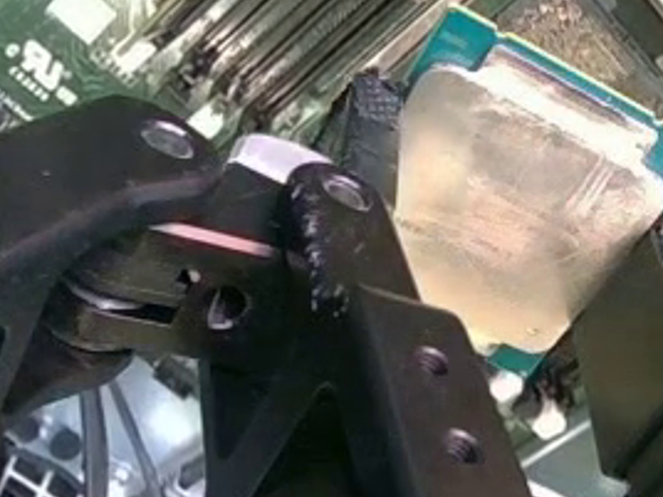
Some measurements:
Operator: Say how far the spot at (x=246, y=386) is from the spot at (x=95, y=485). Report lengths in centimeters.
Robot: 17.0 cm
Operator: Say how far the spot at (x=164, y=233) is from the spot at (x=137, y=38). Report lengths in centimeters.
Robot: 16.2 cm
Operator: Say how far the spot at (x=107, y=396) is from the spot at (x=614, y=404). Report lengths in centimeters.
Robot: 23.3 cm
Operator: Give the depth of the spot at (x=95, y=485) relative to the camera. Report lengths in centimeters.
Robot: 26.5 cm
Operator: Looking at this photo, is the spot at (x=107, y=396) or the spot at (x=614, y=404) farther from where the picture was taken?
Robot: the spot at (x=107, y=396)
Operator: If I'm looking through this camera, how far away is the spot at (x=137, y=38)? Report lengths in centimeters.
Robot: 25.3 cm
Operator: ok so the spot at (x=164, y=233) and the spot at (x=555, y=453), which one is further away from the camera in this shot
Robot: the spot at (x=555, y=453)
